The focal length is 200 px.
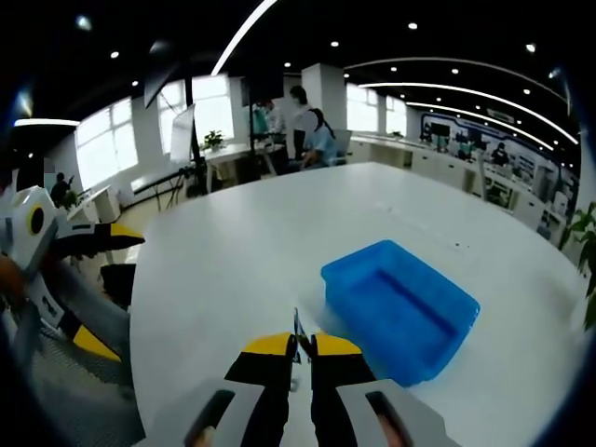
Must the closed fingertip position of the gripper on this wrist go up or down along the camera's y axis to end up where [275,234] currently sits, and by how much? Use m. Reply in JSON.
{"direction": "up", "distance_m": 0.068}

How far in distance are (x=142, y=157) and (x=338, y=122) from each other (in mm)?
4137

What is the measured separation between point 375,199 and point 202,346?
54.5 cm

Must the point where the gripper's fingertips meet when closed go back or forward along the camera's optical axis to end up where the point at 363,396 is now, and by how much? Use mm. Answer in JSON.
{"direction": "back", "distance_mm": 80}

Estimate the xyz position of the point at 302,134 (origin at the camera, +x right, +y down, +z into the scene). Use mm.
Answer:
(27, -1294, 2246)

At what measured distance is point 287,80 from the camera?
11.345ft

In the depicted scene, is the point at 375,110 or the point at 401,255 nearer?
the point at 401,255

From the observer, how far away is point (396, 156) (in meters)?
3.004

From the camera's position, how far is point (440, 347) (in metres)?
0.161

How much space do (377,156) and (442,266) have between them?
302.0 cm

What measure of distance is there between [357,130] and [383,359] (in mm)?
5535

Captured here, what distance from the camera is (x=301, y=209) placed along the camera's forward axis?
49.6cm

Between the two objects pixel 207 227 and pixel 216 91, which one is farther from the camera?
pixel 216 91

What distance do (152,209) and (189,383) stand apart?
12.387 ft

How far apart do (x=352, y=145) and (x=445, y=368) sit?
10.590 ft

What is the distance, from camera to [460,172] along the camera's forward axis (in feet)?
5.341

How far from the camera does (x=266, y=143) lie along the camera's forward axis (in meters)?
2.134

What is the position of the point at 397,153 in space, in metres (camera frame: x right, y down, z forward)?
(1.721, -1.495, 2.970)

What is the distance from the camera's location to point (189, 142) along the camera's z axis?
1.829 ft

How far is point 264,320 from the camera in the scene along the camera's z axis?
225 mm

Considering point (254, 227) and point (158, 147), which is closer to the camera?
point (254, 227)

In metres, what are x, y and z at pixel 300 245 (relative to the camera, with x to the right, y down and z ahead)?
(0.000, 0.015, 0.361)

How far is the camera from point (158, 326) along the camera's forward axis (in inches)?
7.93

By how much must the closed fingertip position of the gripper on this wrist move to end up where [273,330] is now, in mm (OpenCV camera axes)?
(-35, 47, 87)

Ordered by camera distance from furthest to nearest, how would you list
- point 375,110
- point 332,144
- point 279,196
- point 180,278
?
1. point 375,110
2. point 332,144
3. point 279,196
4. point 180,278

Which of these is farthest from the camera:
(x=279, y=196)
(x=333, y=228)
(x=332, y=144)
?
(x=332, y=144)

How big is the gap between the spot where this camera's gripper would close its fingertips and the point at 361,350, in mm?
106
